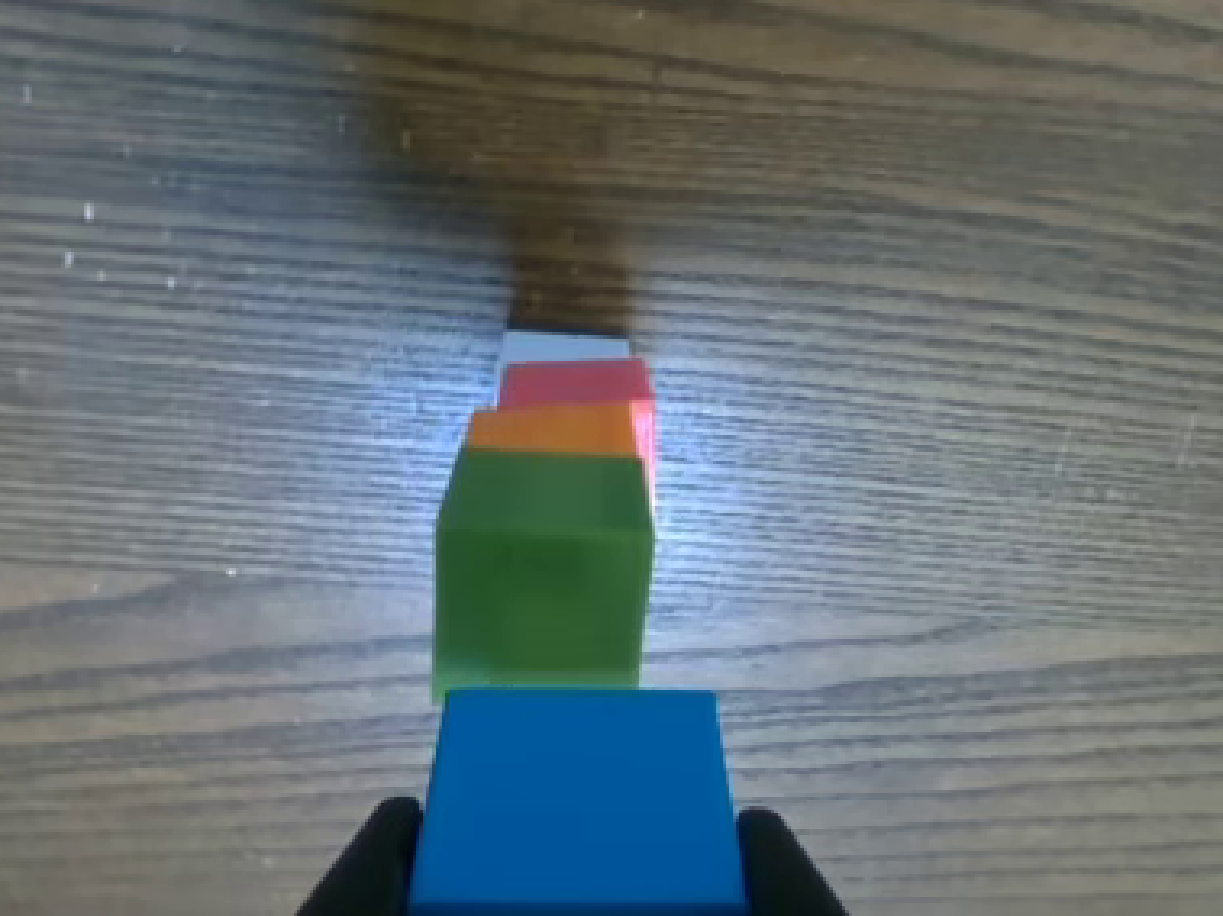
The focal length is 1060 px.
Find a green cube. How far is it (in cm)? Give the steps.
Location: (543, 578)
Opposite edges: (436, 573), (645, 578)
Span in pixels = sqrt((645 - 436)^2 + (578 - 573)^2) = 209 px
True span: about 2.6 cm
Depth = focal length * true span / span in pixels = 1060 * 2.6 / 209 = 13.2 cm
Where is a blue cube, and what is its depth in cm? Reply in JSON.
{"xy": [579, 853], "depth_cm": 8.1}
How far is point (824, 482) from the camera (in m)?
0.233
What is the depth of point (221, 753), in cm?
26.1
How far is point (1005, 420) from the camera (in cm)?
22.7
